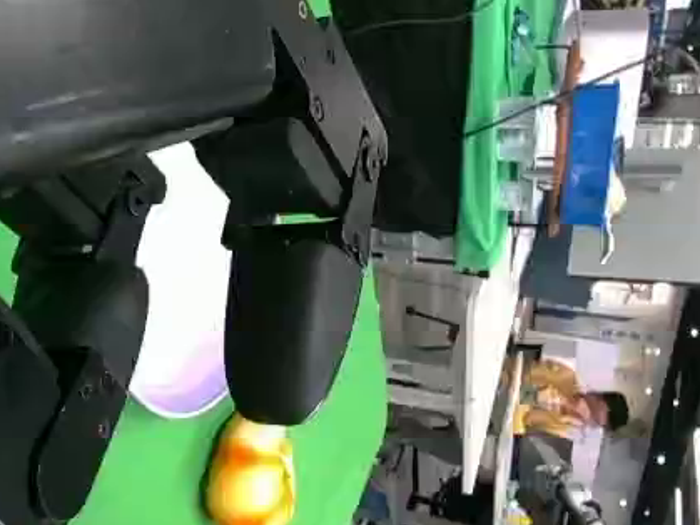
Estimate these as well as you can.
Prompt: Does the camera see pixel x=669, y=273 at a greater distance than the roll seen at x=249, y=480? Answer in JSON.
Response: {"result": true}

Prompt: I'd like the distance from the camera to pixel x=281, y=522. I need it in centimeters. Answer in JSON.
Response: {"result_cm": 47.5}

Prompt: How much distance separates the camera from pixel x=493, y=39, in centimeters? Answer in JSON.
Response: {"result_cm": 94.8}

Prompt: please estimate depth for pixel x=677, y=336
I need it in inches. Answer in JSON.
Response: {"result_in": 223.4}

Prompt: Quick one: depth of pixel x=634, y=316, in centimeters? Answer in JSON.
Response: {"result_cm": 584.7}

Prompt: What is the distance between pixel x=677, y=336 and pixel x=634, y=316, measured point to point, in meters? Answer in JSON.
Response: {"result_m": 0.363}

